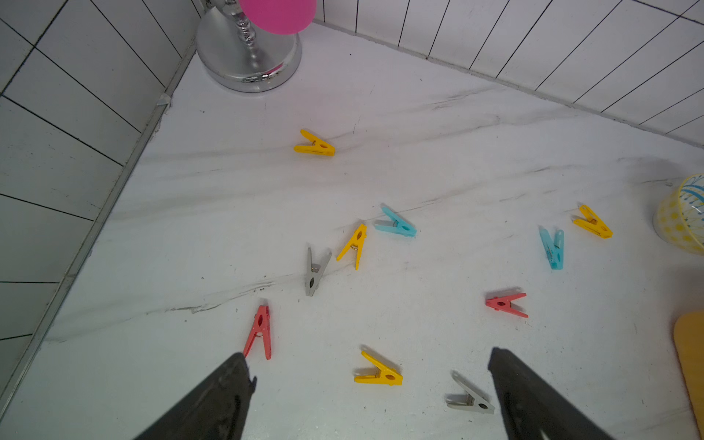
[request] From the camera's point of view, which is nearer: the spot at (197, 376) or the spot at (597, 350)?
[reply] spot at (197, 376)
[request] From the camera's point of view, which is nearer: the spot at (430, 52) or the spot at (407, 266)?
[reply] spot at (407, 266)
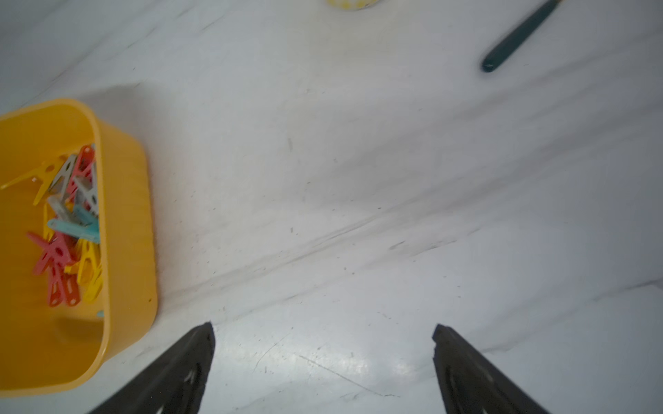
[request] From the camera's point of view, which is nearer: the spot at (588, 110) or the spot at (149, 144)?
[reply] spot at (588, 110)
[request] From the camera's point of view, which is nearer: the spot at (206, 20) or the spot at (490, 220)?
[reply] spot at (490, 220)
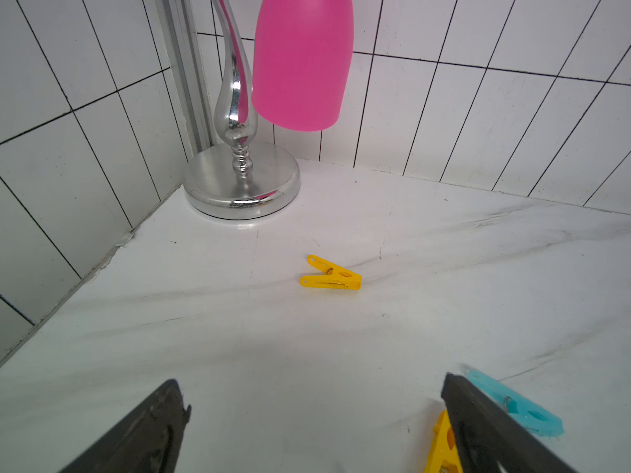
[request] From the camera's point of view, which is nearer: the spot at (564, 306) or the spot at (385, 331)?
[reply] spot at (385, 331)
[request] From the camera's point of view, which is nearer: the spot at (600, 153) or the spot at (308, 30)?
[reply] spot at (308, 30)
